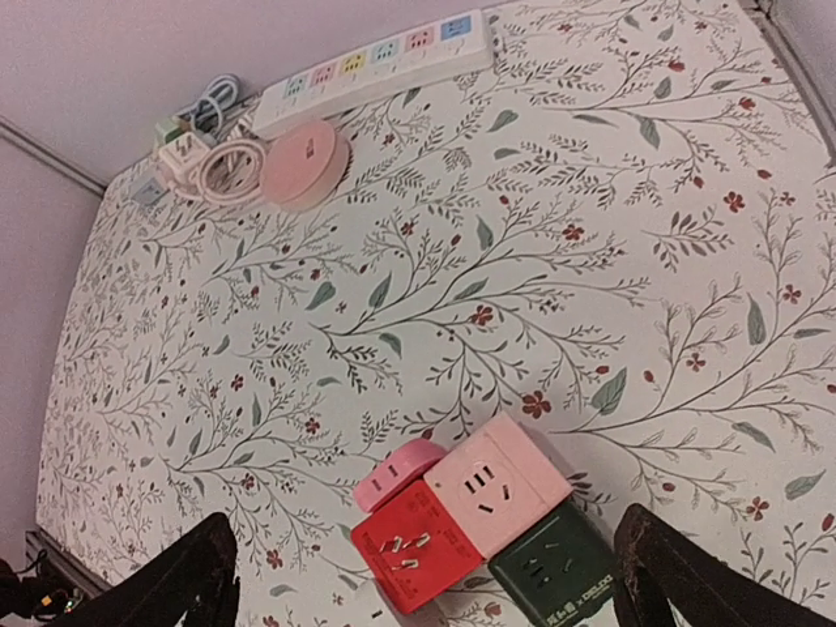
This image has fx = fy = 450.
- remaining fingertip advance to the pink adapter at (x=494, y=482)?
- about 98 millimeters
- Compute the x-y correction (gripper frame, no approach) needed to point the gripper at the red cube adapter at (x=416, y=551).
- left 3 millimeters and down 125 millimeters
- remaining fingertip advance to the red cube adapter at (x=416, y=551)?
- about 83 millimeters
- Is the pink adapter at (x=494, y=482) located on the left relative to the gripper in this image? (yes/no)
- no
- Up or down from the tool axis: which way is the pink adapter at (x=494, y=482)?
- down
